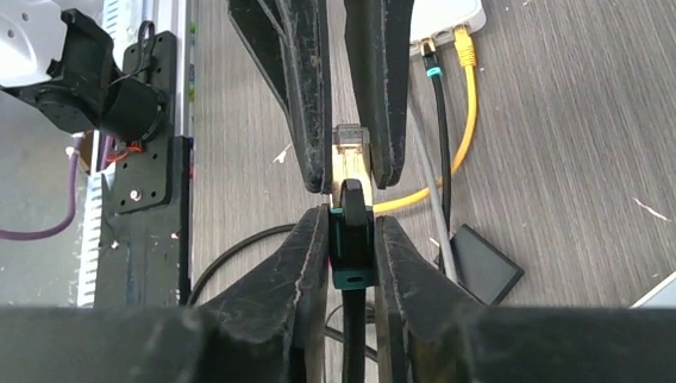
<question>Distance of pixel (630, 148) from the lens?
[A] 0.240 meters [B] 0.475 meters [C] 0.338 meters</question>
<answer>[C]</answer>
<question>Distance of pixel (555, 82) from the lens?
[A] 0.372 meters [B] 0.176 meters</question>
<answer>[A]</answer>
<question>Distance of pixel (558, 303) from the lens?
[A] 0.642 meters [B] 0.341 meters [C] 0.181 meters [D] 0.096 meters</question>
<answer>[B]</answer>
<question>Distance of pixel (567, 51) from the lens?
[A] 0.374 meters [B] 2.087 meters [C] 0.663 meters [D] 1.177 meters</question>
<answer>[A]</answer>
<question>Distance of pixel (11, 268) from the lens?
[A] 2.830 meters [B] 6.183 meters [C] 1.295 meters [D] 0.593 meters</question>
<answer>[D]</answer>
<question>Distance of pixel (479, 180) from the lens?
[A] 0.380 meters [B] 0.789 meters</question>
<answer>[A]</answer>
